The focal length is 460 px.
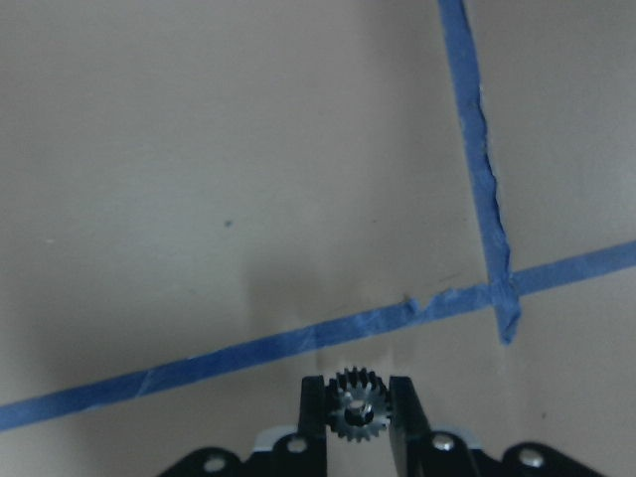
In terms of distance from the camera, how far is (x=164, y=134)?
6.17 inches

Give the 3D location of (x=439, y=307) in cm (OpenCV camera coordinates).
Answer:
(4.5, 2.5, 17.5)

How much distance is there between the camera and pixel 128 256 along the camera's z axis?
16.4 cm

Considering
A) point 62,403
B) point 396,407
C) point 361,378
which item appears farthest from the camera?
point 62,403

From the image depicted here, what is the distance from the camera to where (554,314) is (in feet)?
0.58

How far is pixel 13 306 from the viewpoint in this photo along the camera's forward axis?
0.541 feet

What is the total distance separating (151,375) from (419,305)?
104 mm

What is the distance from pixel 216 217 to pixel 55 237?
5.6cm

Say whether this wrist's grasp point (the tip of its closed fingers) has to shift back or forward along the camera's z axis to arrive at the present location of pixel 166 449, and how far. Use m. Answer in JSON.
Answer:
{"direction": "forward", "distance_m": 0.019}

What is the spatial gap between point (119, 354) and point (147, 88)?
0.10 metres

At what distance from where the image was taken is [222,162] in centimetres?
16.0

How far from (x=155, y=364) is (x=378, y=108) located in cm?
12.4

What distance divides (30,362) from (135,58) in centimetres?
11.6

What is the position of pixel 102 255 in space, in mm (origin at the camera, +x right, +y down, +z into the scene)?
(-77, 6, 163)

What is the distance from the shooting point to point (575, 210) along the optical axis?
171 millimetres

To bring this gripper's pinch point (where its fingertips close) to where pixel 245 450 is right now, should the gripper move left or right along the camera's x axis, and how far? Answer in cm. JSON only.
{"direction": "left", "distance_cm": 4.2}

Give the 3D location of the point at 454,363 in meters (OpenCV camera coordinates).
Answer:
(0.052, 0.048, 0.180)

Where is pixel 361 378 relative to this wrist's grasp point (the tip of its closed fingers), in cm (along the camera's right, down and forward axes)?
(0.1, -1.2, -0.8)

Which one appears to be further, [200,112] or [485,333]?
[485,333]

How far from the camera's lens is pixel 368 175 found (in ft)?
0.54

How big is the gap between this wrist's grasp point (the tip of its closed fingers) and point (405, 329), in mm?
35

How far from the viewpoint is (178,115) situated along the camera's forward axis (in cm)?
15.6

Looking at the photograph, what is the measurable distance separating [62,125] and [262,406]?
0.12 metres

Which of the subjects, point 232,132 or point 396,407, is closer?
point 396,407

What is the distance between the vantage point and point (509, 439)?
188mm

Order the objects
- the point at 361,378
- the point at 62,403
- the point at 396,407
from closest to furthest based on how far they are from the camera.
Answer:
1. the point at 396,407
2. the point at 361,378
3. the point at 62,403
